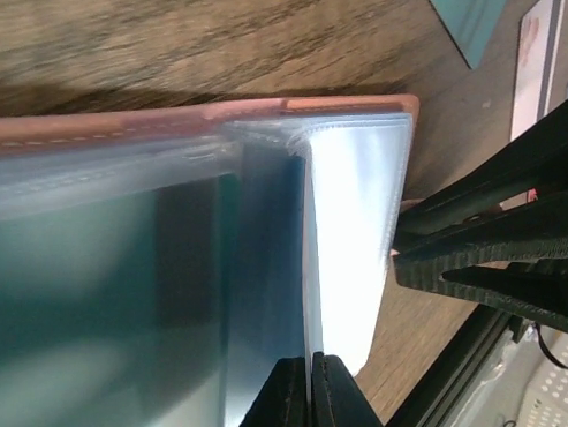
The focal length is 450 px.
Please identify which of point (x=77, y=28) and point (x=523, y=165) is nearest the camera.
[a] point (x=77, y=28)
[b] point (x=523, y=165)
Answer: a
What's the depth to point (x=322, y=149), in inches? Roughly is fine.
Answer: 4 inches
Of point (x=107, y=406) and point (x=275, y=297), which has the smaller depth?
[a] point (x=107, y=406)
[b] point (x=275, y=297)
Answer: a
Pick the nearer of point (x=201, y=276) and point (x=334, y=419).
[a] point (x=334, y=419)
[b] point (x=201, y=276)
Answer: a
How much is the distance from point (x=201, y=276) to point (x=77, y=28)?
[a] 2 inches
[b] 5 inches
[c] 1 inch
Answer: a
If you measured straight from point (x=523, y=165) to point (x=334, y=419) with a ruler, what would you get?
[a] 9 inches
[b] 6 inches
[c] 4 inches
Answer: c
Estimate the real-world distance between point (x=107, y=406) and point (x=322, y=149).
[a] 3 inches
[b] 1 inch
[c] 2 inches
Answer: a
